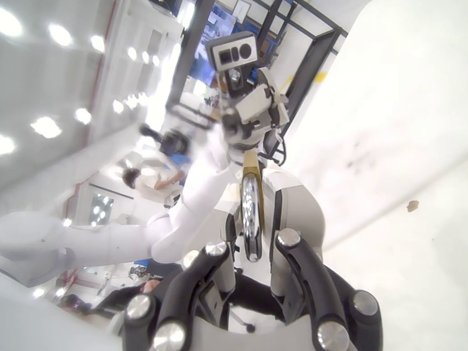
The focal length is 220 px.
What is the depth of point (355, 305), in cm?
7.0
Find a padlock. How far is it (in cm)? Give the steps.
Position in the image: (250, 175)
Edge pixels: (241, 206), (263, 205)
Apparent size = sqrt((263 - 241)^2 + (206 - 205)^2) = 22 px
Physical size ≈ 1.2 cm
Depth = focal length * physical size / apparent size = 220 * 1.2 / 22 = 12.0 cm
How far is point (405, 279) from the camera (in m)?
0.213
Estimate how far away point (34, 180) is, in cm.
340.2
